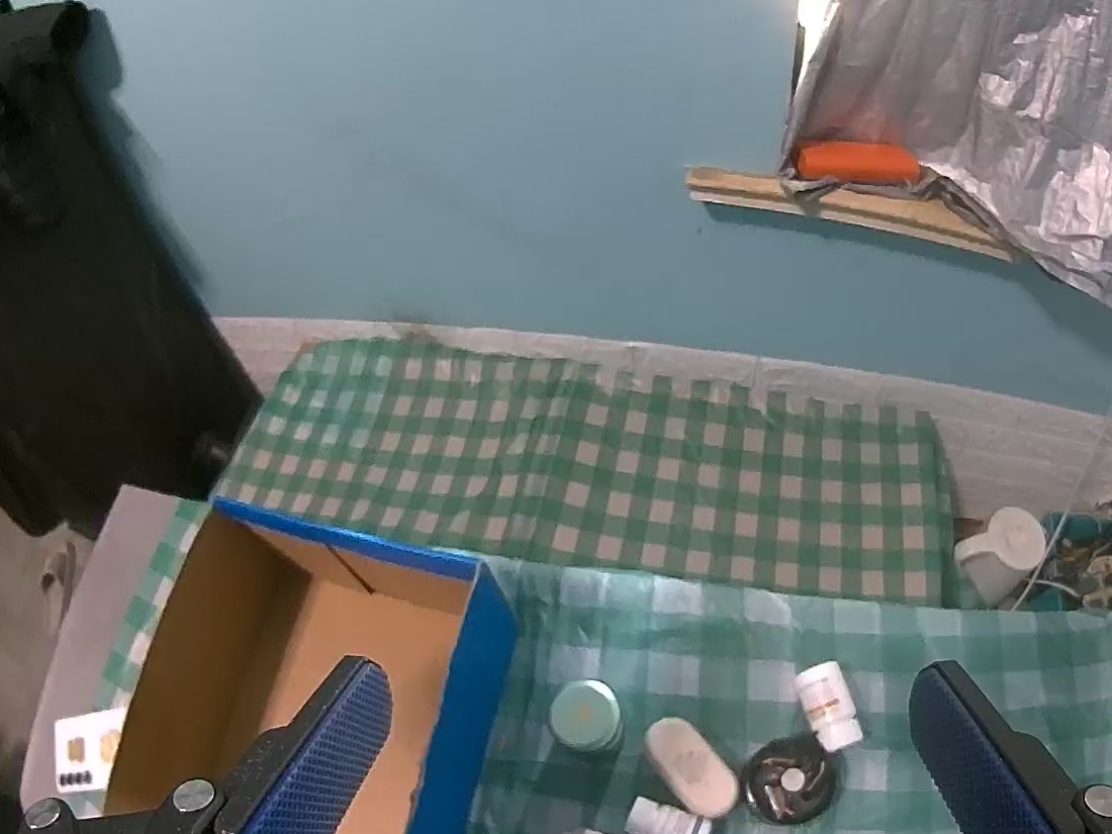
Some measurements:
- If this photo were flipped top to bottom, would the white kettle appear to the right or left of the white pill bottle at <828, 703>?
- right
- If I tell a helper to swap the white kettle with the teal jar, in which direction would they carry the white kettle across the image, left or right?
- left
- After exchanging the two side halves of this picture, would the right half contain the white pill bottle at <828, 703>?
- no
